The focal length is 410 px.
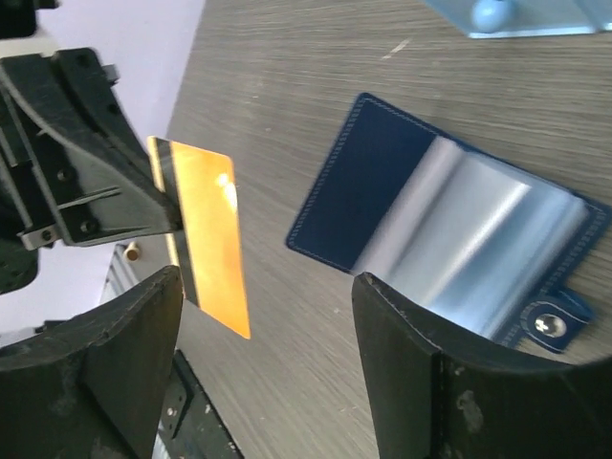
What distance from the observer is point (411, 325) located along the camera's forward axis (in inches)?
3.68

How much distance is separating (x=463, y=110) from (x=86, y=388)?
0.261 m

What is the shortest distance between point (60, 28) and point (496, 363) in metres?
0.715

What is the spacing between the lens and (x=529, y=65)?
24.1 centimetres

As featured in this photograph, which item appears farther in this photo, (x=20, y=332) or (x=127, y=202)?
(x=20, y=332)

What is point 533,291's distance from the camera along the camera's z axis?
8.39 inches

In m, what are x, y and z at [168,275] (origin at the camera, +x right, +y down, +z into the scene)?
(-0.045, 0.015, 0.130)

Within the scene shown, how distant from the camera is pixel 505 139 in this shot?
24.5cm

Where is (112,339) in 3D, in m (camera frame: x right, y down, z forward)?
(-0.040, 0.023, 0.082)

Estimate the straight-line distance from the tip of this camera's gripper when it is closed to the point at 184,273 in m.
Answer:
0.062

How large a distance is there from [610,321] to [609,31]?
0.465ft

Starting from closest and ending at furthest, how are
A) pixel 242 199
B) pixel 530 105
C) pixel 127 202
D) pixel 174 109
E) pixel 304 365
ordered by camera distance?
1. pixel 127 202
2. pixel 530 105
3. pixel 304 365
4. pixel 242 199
5. pixel 174 109

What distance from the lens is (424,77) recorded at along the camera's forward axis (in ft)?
0.963

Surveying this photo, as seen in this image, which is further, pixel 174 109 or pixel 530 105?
pixel 174 109

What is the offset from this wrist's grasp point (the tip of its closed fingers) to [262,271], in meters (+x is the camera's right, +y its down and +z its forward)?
(-0.028, 0.023, 0.250)

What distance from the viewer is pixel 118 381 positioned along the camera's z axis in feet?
0.279

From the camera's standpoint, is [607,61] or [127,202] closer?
[127,202]

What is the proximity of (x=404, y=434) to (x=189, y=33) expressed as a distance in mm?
685

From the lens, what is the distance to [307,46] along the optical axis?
402 millimetres

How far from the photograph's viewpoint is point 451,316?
0.252 metres

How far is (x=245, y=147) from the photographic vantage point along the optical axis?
460mm

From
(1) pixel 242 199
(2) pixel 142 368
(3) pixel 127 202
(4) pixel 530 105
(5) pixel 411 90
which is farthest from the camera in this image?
(1) pixel 242 199

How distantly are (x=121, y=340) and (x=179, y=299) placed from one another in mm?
54

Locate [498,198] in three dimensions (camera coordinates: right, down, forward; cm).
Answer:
(10.6, -1.7, 23.7)

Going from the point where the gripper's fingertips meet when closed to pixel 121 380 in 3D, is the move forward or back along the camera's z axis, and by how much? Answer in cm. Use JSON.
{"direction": "back", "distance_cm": 6.1}

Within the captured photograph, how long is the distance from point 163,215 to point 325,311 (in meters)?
0.183

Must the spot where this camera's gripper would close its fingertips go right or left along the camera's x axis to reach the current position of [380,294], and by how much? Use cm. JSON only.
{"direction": "right", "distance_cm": 3.5}
